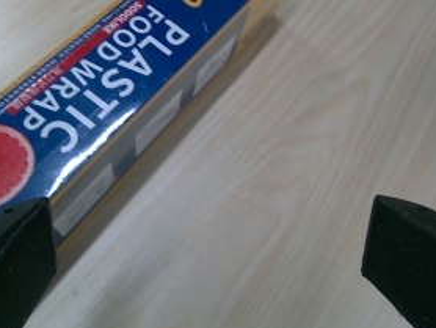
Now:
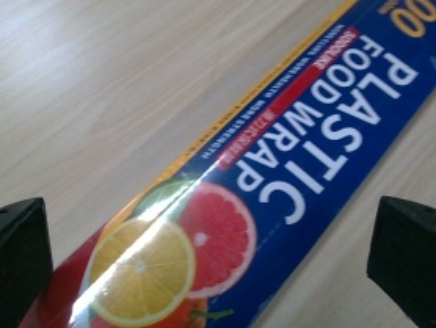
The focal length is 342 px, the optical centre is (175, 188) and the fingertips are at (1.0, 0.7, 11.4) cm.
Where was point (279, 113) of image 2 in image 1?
[67, 69]
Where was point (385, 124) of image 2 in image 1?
[156, 75]
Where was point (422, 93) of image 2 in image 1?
[191, 50]
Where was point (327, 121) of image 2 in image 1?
[106, 74]
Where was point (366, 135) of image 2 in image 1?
[138, 84]
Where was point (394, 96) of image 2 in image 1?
[167, 53]
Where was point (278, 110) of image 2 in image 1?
[66, 67]
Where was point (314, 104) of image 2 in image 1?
[98, 61]
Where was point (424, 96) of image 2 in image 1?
[192, 53]
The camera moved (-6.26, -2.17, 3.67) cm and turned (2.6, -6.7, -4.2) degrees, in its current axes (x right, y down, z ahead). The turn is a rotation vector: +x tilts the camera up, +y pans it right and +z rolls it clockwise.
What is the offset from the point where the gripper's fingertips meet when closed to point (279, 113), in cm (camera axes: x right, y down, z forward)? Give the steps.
Same point in image 1: (67, 69)
Lens distortion: small
With the camera's turn undone = (67, 69) rotated by (-2.6, 6.7, 4.2) degrees = (119, 83)
Parallax in x = 119 - 279 = -160 px
Pixels from centre = 119 - 175 = -56 px
Depth = (focal length · move right - pixels from centre · move ahead) / parallax = (342 · (-6.26) - (-56) · 3.67) / (-160) = (-2140.92 - (-205.52)) / (-160) = -1935.4 / (-160) = 12.1 cm
Right of the camera = (x - centre x) · depth / focal length = (279 - 175) · 12.1 / 342 = 3.7 cm
Down from the camera = (y - centre y) · depth / focal length = (113 - 188) · 12.1 / 342 = -2.7 cm
From the fingertips = (right, down, depth) - fingertips = (3.7, -2.7, 12.1) - (1.0, 0.7, 11.4) = (2.7, -3.4, 0.7) cm
If I closed now, would that point be between the fingertips? no
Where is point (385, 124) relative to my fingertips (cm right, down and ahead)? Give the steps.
Same point in image 1: (156, 75)
Lens distortion: small
With the camera's turn undone = (156, 75) rotated by (-2.6, 6.7, 4.2) degrees = (204, 92)
Parallax in x = 204 - 385 = -181 px
Pixels from centre = 204 - 175 = 29 px
Depth = (focal length · move right - pixels from centre · move ahead) / parallax = (342 · (-6.26) - 29 · 3.67) / (-181) = (-2140.92 - 106.43) / (-181) = -2247.35 / (-181) = 12.4 cm
Right of the camera = (x - centre x) · depth / focal length = (385 - 175) · 12.4 / 342 = 7.6 cm
Down from the camera = (y - centre y) · depth / focal length = (124 - 188) · 12.4 / 342 = -2.3 cm
From the fingertips = (right, down, depth) - fingertips = (7.6, -2.3, 12.4) - (1.0, 0.7, 11.4) = (6.6, -3.0, 1.0) cm
If I closed now, would that point be between the fingertips? no
